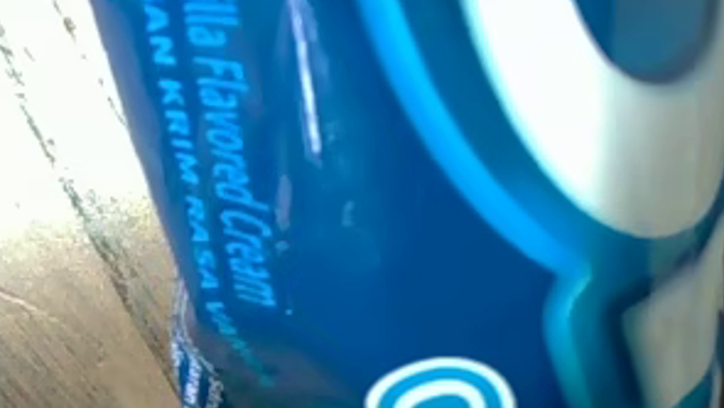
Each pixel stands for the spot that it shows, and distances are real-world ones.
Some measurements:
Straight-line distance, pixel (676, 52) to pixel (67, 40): 6 cm.
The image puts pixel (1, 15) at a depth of 8 cm.
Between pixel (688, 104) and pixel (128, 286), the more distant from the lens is pixel (128, 286).
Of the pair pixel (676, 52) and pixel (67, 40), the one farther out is pixel (67, 40).
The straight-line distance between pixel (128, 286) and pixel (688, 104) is 7 cm.
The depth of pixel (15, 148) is 9 cm.
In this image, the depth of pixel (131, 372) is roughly 10 cm.
